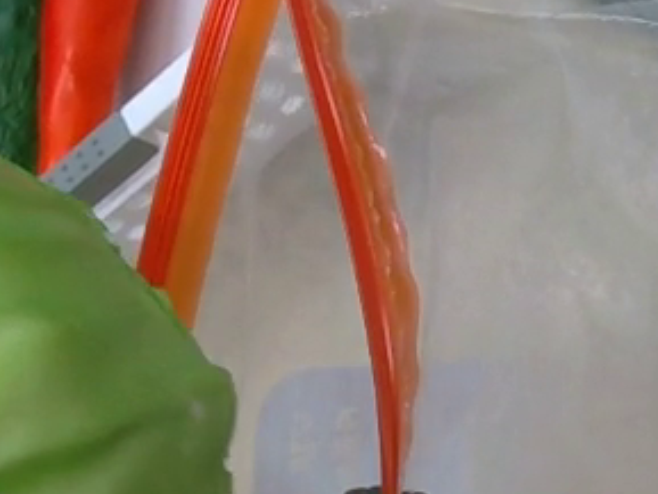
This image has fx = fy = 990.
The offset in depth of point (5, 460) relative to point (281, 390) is -26.5 centimetres.
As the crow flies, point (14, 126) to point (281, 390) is 14.4 centimetres.
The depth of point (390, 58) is 34.3 centimetres.
